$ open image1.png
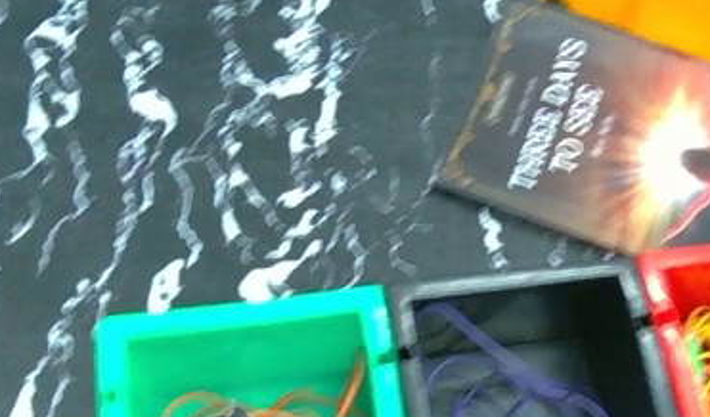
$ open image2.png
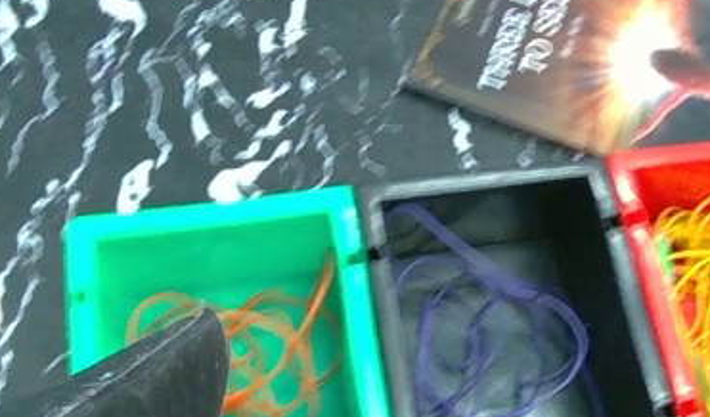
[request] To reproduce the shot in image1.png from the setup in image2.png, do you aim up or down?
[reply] up
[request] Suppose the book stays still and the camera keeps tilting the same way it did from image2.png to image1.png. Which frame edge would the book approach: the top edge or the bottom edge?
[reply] the bottom edge
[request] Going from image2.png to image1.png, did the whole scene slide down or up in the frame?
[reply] down
